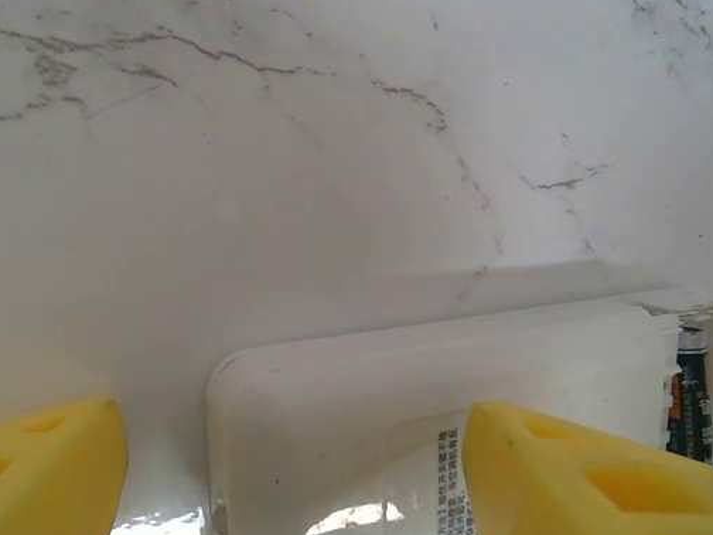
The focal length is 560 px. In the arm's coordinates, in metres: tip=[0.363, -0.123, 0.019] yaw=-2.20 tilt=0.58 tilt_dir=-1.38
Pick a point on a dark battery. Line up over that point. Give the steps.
Dark battery: pixel (692, 409)
Where the gripper would land: (295, 427)
Error right in the picture: about 0.096 m
Error up in the picture: about -0.008 m (measured in the arm's xy plane; from this camera angle, the point appears above the landing spot)
Picture right, in the arm's axes = (cos(yaw), sin(yaw)) = (cos(-2.20), sin(-2.20)) = (-0.589, -0.808)
Picture up, in the arm's axes = (-sin(yaw), cos(yaw)) = (0.808, -0.589)
Move = error right * picture right + error up * picture up = 0.096 * (-0.589, -0.808) + (-0.008) * (0.808, -0.589) = (-0.063, -0.073) m
New position = tip + move = (0.363, -0.123) + (-0.063, -0.073) = (0.300, -0.196) m
Length of the move = sqrt((-0.063)^2 + (-0.073)^2) = 0.096 m
Lined up before moving (within 0.02 m)? 0.096 >= 0.02, so no
